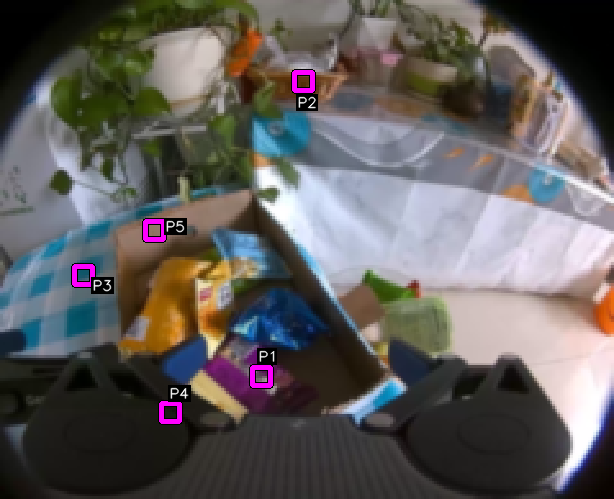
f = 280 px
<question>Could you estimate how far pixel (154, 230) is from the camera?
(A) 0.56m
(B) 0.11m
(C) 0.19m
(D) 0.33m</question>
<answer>(D)</answer>
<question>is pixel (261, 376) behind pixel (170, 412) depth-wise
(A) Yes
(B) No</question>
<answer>(A)</answer>
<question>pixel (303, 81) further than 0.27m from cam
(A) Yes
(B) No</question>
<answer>(A)</answer>
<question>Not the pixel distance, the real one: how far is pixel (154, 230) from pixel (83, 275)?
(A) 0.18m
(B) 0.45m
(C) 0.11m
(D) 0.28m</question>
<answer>(A)</answer>
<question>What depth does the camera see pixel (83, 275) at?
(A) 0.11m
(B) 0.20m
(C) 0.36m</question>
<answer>(C)</answer>
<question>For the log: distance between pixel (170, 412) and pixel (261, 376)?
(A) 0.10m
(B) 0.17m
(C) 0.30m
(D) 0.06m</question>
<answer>(B)</answer>
